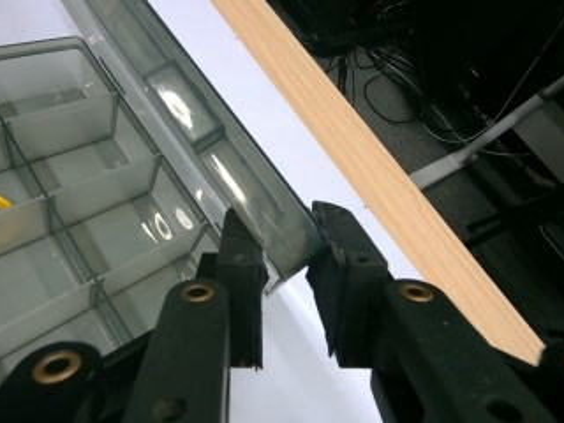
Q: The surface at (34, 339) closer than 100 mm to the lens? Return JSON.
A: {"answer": false}
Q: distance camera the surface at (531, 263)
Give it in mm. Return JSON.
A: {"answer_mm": 1484}
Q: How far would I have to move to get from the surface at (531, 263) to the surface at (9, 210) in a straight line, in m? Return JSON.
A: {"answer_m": 1.694}
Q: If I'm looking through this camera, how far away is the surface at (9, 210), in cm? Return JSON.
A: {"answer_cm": 16.3}
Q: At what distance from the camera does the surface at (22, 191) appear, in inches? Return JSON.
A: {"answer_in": 8.1}
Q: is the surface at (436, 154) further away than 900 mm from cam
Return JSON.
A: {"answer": true}
